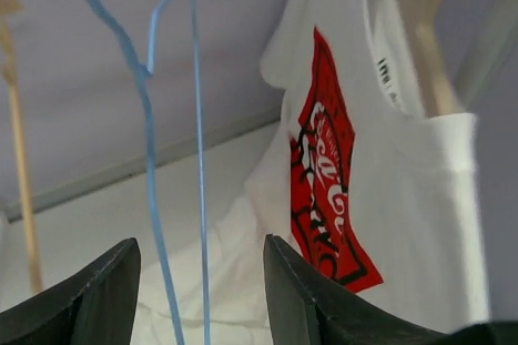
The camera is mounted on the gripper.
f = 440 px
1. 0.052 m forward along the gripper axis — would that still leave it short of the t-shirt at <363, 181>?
Yep.
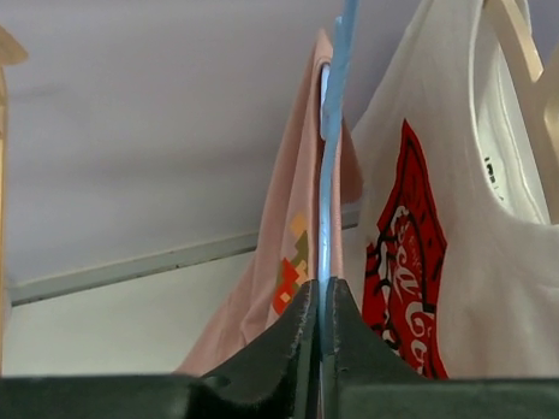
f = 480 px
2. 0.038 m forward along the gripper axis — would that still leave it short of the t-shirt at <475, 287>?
Yep.
